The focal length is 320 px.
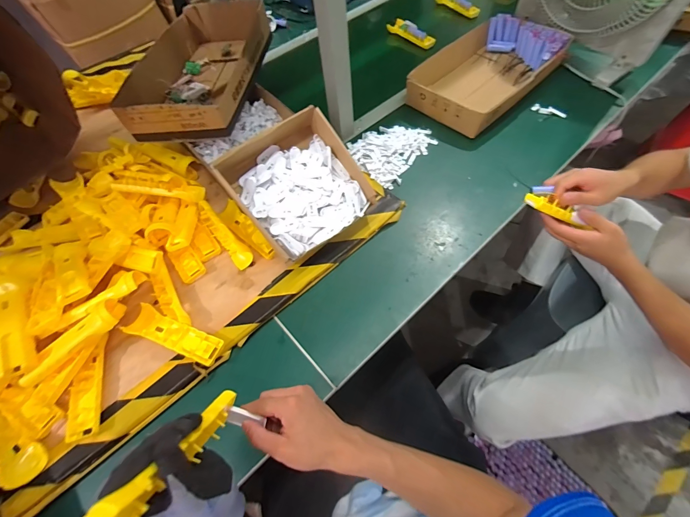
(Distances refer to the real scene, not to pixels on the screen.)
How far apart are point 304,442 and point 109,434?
0.322 metres

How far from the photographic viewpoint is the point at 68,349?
0.469 meters

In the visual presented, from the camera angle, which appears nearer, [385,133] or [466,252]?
[466,252]

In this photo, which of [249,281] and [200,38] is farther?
[200,38]

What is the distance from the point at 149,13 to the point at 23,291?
2.383 m

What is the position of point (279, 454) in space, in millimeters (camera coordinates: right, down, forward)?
(-73, 219, 355)

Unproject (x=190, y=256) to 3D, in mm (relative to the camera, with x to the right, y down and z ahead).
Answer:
(-287, -5, 590)

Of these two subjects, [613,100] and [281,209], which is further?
[613,100]

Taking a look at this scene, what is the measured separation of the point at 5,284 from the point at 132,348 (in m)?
0.211

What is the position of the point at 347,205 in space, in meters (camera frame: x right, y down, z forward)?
(0.004, -0.098, 0.584)

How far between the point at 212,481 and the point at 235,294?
0.988 ft

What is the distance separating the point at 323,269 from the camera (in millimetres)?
578

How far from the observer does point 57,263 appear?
0.541 m

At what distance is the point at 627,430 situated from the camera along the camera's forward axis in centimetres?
104.0

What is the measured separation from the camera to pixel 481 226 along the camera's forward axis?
613mm

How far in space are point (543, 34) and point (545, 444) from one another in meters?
1.201

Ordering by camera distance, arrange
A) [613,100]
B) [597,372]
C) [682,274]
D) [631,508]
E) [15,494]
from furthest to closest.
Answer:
[631,508] > [613,100] > [597,372] > [682,274] > [15,494]

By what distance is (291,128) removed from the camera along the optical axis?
1.877 feet

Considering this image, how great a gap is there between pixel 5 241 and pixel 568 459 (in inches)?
63.09

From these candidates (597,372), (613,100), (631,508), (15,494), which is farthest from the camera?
(631,508)

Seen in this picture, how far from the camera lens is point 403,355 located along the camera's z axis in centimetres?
63.5

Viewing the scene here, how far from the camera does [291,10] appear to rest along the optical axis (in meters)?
1.189

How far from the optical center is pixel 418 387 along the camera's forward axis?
631 mm
